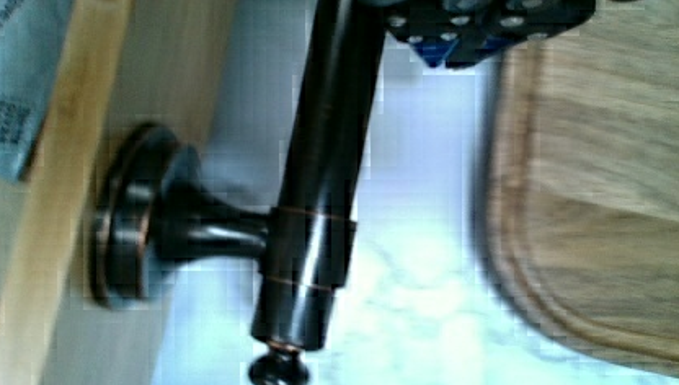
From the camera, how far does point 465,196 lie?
0.23 meters

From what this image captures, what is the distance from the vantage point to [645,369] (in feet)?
0.68

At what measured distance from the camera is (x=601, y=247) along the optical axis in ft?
0.69

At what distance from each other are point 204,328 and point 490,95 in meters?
0.17

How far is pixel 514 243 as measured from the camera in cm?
21.5

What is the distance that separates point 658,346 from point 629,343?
1.2 centimetres

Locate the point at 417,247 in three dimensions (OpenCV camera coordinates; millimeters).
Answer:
(36, 25, 231)

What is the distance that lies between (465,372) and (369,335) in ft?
0.15

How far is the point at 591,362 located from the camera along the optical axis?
0.22m

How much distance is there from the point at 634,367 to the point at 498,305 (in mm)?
58

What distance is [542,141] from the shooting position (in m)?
0.21

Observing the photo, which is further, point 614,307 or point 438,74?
point 438,74

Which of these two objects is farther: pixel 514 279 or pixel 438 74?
pixel 438 74

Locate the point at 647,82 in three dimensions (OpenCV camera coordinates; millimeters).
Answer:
(133, -48, 216)

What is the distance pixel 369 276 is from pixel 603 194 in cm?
10.6

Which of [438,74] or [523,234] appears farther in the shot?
[438,74]

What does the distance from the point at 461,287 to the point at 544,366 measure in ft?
0.16

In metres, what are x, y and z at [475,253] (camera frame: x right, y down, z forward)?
(0.062, 0.028, 0.231)

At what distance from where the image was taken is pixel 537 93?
0.708ft

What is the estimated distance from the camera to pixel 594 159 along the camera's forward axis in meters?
0.21

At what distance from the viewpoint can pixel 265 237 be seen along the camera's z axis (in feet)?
0.43
